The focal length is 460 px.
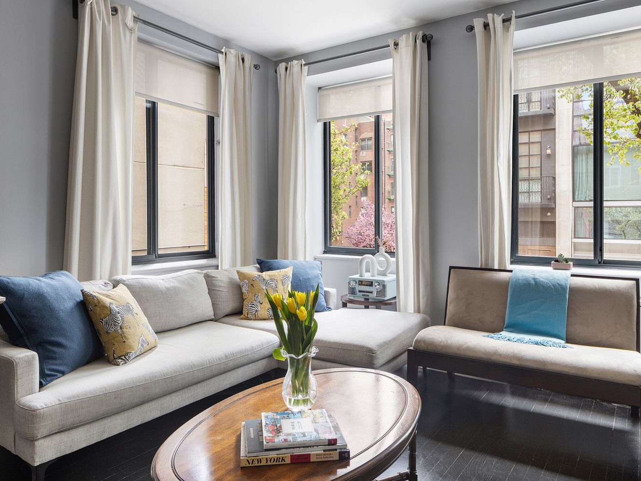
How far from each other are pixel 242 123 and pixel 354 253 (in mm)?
1627

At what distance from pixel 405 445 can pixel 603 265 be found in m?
2.50

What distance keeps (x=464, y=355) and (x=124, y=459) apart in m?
1.90

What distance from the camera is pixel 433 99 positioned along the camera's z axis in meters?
3.63

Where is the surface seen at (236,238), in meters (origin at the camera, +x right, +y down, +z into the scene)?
(-0.73, -0.01, 4.01)

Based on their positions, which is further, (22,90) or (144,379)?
(22,90)

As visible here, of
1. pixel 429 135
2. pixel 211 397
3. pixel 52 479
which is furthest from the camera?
pixel 429 135

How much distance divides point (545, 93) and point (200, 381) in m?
3.20

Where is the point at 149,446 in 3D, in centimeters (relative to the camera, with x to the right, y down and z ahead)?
(-88, 106, 236)

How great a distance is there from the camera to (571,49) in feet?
10.7

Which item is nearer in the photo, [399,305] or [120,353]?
[120,353]

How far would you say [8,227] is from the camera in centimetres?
269

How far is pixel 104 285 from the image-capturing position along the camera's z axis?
2.76m

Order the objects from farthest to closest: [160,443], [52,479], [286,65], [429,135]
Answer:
1. [286,65]
2. [429,135]
3. [160,443]
4. [52,479]

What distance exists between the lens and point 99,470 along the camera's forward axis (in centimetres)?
211

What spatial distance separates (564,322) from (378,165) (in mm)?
2242

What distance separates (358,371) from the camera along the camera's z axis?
7.46 ft

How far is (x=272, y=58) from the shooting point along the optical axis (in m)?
4.51

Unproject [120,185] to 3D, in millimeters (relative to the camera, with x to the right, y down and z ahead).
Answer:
(-1359, -371, 3128)

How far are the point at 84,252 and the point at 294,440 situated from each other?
7.14ft

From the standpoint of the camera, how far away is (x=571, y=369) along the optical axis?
93.0 inches

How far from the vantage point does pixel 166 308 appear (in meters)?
2.93

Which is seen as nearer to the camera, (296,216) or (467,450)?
(467,450)
